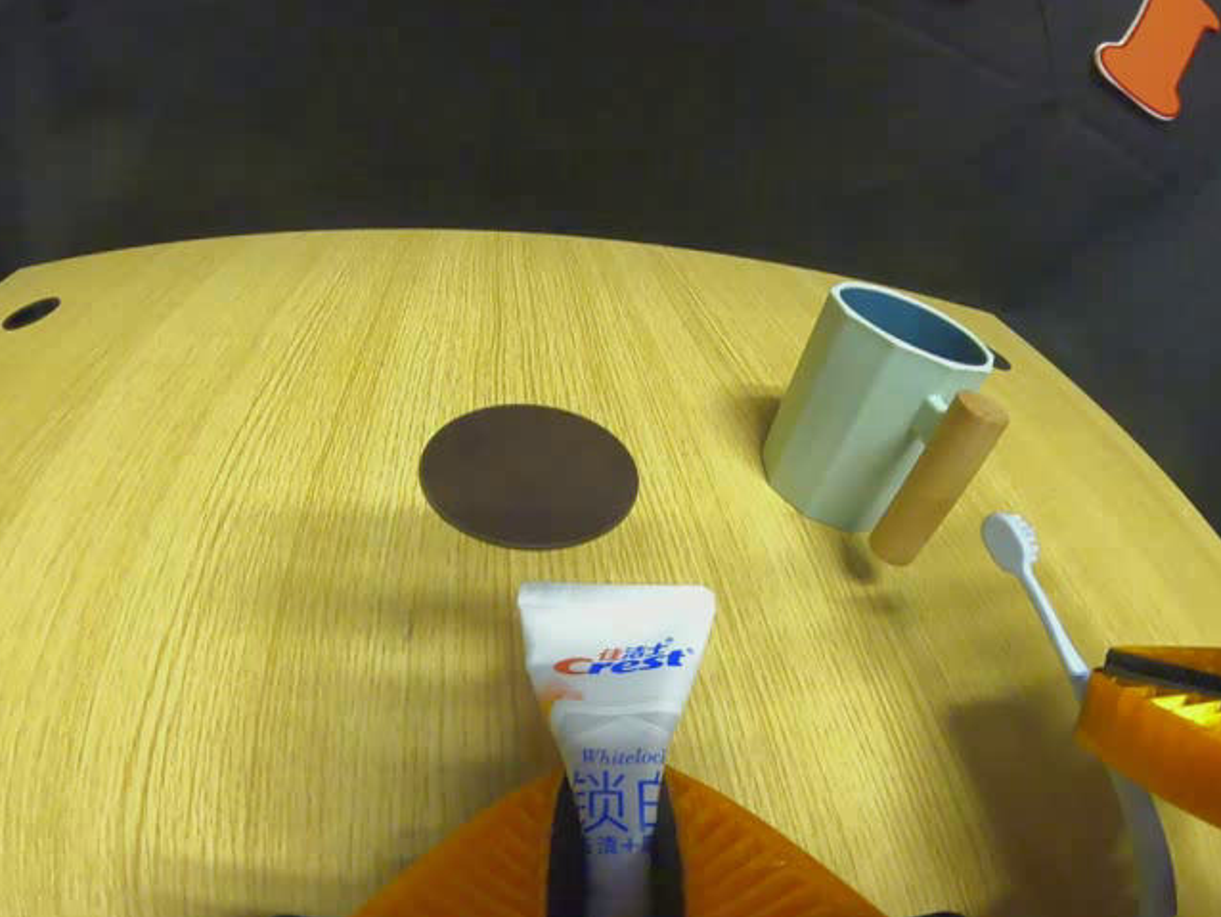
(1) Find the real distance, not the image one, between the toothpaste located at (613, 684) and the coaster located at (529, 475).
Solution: 16.3 centimetres.
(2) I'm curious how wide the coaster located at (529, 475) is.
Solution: 10.0 centimetres.
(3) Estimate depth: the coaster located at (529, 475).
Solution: 27.0 centimetres.
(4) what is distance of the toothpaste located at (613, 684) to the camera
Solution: 12.4 centimetres.
